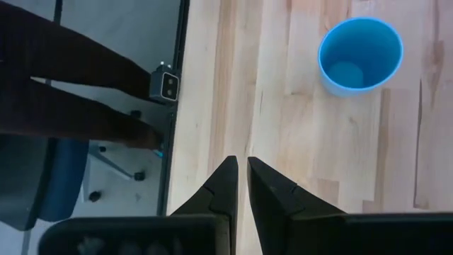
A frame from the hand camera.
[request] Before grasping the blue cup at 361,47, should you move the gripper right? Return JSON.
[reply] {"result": true}
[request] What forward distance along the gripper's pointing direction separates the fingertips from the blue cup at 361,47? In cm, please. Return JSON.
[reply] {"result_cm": 20.9}
